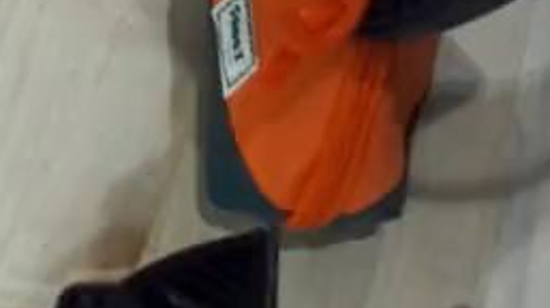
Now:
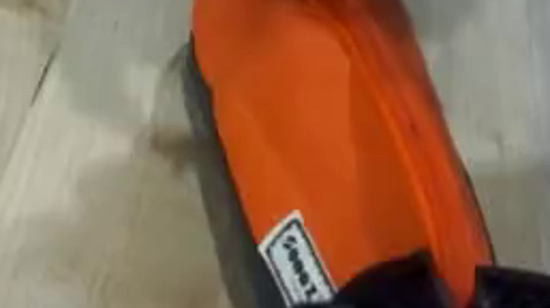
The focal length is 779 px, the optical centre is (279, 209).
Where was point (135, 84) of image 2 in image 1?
out of view
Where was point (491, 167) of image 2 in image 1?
out of view
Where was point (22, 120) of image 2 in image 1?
out of view
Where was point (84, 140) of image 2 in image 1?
out of view
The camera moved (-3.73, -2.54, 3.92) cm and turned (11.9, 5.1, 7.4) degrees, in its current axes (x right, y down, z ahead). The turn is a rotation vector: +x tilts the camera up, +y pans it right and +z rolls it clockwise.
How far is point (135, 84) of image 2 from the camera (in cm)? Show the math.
In image 1: out of view, so can't triangulate
Depth ≈ 34.4 cm
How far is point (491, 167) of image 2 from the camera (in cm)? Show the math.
In image 1: out of view, so can't triangulate
Depth ≈ 35.7 cm
